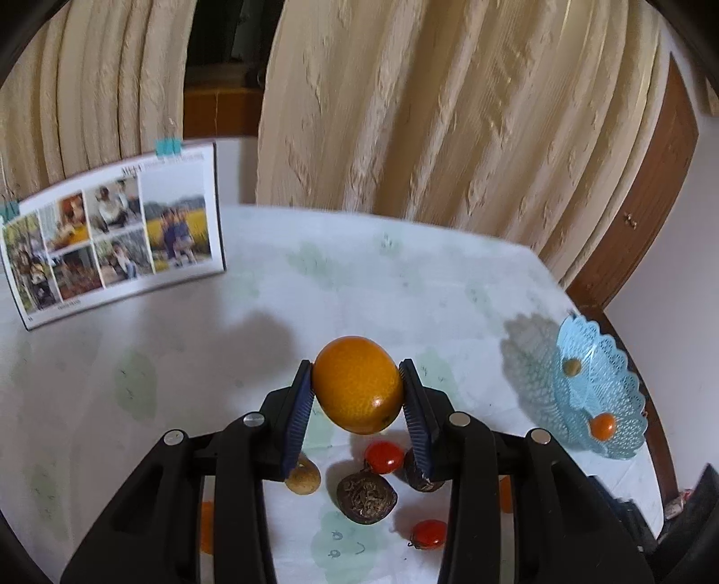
the large yellow-orange fruit near (355, 378), width
A rough figure will do. Answer: 33 millimeters.
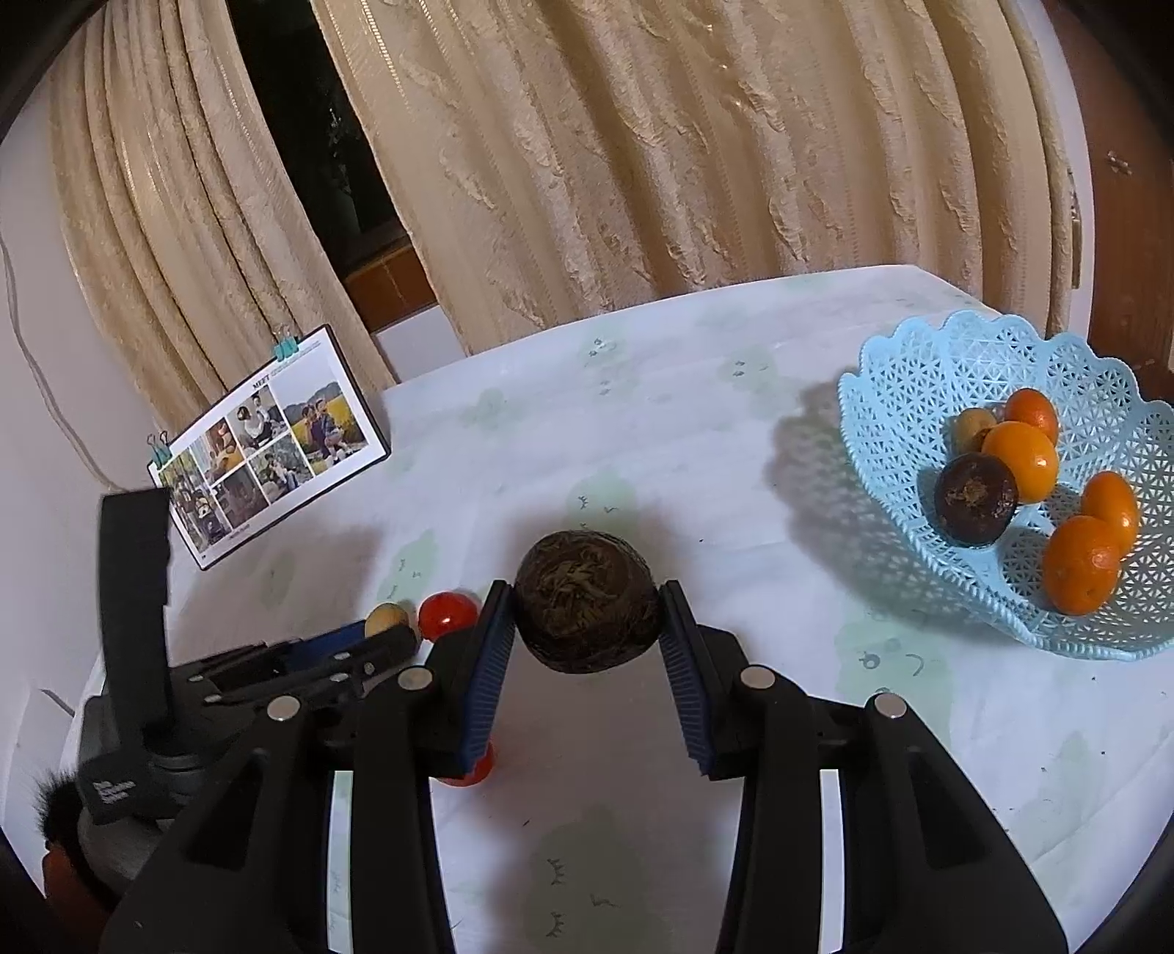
the dark brown round fruit near (585, 591), width
A rough figure will do. Answer: 37 millimeters.
